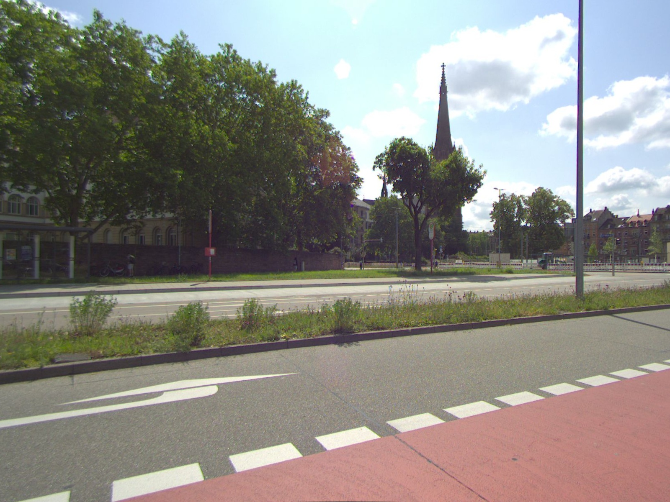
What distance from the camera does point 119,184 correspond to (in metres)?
33.3

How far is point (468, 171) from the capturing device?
109ft

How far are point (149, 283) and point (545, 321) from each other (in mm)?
16100

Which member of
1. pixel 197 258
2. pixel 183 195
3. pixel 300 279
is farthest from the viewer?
pixel 197 258

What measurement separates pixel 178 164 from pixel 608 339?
1035 inches

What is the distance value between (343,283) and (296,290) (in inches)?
177

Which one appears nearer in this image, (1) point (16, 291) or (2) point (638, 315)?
(2) point (638, 315)

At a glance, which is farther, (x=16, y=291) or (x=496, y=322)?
(x=16, y=291)

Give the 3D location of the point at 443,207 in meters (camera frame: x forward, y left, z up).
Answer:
(33.64, -8.90, 3.43)

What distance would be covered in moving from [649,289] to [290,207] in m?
39.8

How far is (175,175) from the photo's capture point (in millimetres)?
25984

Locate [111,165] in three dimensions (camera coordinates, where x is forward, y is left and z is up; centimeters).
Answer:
(2639, 1398, 513)

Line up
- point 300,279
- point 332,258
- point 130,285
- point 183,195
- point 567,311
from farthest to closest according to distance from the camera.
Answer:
point 332,258
point 183,195
point 300,279
point 130,285
point 567,311

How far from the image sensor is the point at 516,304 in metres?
9.83

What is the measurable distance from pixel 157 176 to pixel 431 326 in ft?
74.6

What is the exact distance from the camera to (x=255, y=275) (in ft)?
75.7

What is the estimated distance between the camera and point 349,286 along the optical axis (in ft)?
65.3

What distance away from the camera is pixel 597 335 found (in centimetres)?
734

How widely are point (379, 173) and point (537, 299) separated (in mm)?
26181

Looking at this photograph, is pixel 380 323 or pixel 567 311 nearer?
pixel 380 323

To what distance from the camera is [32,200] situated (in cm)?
5973

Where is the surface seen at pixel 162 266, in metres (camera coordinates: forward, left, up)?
(32.94, 13.54, -1.16)

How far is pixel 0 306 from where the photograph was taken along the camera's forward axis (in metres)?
13.0
